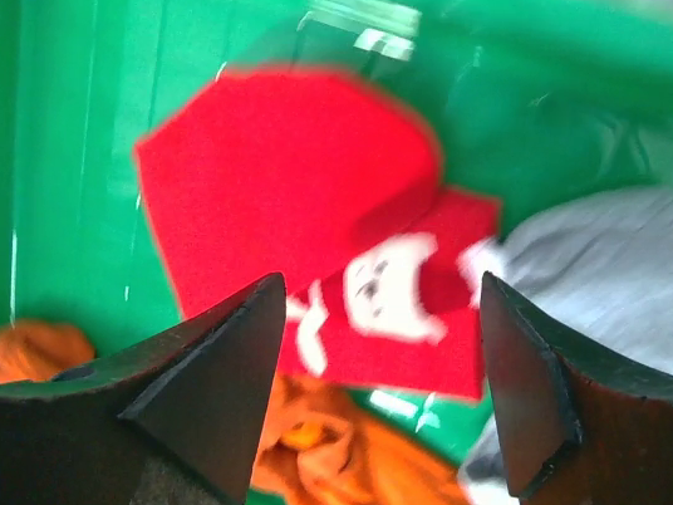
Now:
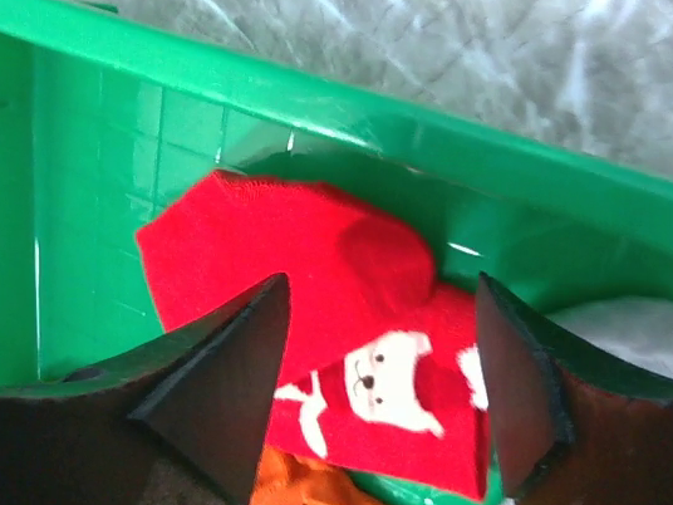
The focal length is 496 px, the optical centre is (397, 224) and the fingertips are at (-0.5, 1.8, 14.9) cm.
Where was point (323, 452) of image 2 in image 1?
[320, 367]
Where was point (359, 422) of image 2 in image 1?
[358, 333]
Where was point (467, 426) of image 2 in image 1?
[466, 329]
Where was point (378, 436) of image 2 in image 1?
[376, 346]
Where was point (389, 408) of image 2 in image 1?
[388, 319]
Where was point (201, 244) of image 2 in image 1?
[200, 155]
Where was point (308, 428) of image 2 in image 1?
[306, 345]
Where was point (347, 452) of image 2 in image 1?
[344, 365]
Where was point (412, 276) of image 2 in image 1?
[418, 181]
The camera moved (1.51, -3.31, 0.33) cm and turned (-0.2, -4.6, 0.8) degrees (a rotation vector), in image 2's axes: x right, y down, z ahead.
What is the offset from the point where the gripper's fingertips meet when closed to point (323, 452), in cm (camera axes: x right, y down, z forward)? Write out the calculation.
Match in image 1: (320, 367)
Lens distortion: small
Without the rotation = (320, 367) rotated by (0.2, 4.6, -0.8) degrees = (362, 365)
Disparity in y = 365 - 452 = -87 px
Pixels from centre = 365 - 224 = 141 px
Depth = (focal length · move down - pixels from centre · move ahead) / disparity = (496 · (-3.31) - 141 · 0.33) / (-87) = (-1641.76 - 46.53) / (-87) = -1688.29 / (-87) = 19.4 cm
Right of the camera = (x - centre x) · depth / focal length = (323 - 397) · 19.4 / 496 = -2.9 cm
Down from the camera = (y - centre y) · depth / focal length = (452 - 224) · 19.4 / 496 = 8.9 cm
Offset = (right, down, depth) - fingertips = (-2.9, 8.9, 19.4) - (-0.5, 1.8, 14.9) = (-2.4, 7.1, 4.5) cm
Is that point where the fingertips would close? no
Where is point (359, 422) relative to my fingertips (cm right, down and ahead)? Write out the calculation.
Match in image 1: (358, 333)
Lens distortion: small
Without the rotation = (358, 333) rotated by (0.2, 4.6, -0.8) degrees = (399, 331)
Disparity in y = 331 - 422 = -91 px
Pixels from centre = 331 - 224 = 107 px
Depth = (focal length · move down - pixels from centre · move ahead) / disparity = (496 · (-3.31) - 107 · 0.33) / (-91) = (-1641.76 - 35.31) / (-91) = -1677.07 / (-91) = 18.4 cm
Right of the camera = (x - centre x) · depth / focal length = (359 - 397) · 18.4 / 496 = -1.4 cm
Down from the camera = (y - centre y) · depth / focal length = (422 - 224) · 18.4 / 496 = 7.3 cm
Offset = (right, down, depth) - fingertips = (-1.4, 7.3, 18.4) - (-0.5, 1.8, 14.9) = (-0.9, 5.5, 3.5) cm
Is that point where the fingertips would close? no
